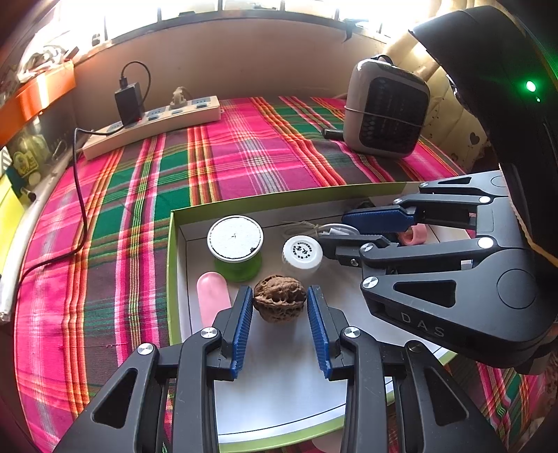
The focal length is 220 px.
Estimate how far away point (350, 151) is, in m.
0.263
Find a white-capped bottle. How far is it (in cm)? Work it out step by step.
Position in the image: (302, 252)
Edge pixels: (282, 252), (321, 262)
Apparent size = √((321 − 282)² + (262 − 252)²) = 40 px
Real size ≈ 2.6 cm
Depth = focal length × real size ÷ apparent size = 220 × 2.6 ÷ 40 = 14.3 cm
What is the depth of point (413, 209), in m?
0.117
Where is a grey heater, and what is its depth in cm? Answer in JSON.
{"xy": [385, 108], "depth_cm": 20.4}
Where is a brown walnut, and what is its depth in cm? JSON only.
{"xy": [279, 298], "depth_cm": 11.1}
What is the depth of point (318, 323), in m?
0.086
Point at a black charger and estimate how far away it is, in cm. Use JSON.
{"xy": [130, 101], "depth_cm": 22.7}
